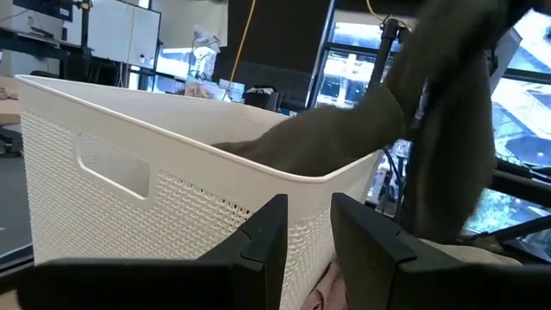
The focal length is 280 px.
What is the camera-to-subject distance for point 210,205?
6.32 inches

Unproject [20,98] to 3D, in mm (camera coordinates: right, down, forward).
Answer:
(-212, -47, 233)

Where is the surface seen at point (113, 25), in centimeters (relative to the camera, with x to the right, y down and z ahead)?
(-158.7, -126.5, 273.8)

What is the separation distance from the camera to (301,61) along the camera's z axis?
288.2 cm

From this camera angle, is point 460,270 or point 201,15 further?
point 201,15

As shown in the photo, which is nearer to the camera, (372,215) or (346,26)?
(372,215)

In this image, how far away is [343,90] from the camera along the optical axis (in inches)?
118.72

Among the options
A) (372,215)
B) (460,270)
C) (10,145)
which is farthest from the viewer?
(10,145)

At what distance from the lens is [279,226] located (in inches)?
3.01

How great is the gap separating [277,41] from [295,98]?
619 millimetres

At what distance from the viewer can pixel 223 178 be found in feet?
0.495

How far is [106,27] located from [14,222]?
2044mm

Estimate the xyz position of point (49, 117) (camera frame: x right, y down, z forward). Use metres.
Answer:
(-0.176, -0.029, 0.219)

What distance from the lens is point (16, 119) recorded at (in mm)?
764

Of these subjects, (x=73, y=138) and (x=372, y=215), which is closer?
(x=372, y=215)

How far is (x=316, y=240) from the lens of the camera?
0.187 m

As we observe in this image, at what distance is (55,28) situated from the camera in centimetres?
228.0

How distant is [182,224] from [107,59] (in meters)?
3.232

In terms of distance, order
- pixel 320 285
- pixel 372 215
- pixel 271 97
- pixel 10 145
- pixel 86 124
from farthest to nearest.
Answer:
pixel 271 97 → pixel 10 145 → pixel 320 285 → pixel 86 124 → pixel 372 215

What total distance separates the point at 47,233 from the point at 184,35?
325.4cm

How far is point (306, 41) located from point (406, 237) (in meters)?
3.033

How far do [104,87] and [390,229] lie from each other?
1.123 feet

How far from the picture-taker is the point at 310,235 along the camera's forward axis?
0.541ft
